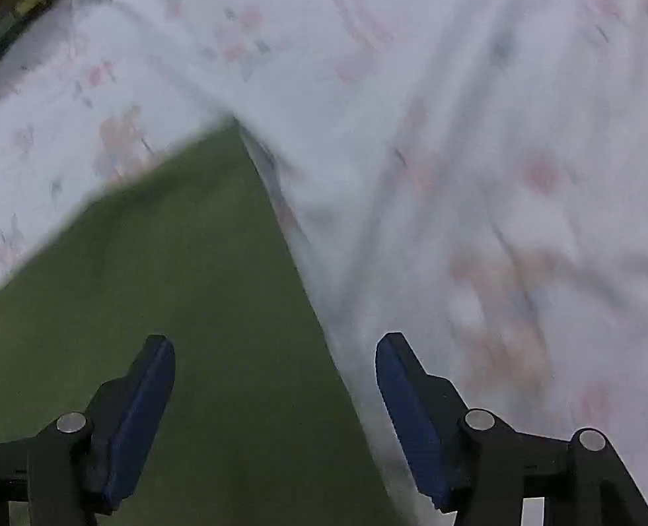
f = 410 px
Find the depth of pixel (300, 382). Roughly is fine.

Maybe 18 cm.

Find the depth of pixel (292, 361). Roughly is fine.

Maybe 18 cm.

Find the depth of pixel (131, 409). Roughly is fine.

Maybe 8 cm.

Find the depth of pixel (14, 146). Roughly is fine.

Maybe 30 cm.

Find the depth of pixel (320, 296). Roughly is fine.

Maybe 19 cm.

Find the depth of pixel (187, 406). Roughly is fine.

Maybe 18 cm.

